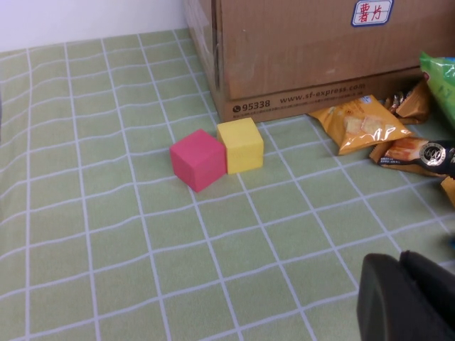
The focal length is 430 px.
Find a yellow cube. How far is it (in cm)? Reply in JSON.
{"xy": [241, 144], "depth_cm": 39.9}
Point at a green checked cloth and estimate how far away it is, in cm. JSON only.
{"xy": [107, 214], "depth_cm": 39.3}
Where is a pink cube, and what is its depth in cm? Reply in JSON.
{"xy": [197, 160], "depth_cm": 38.6}
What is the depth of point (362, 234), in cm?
37.2
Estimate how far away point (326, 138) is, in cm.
45.7
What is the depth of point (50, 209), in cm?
39.9
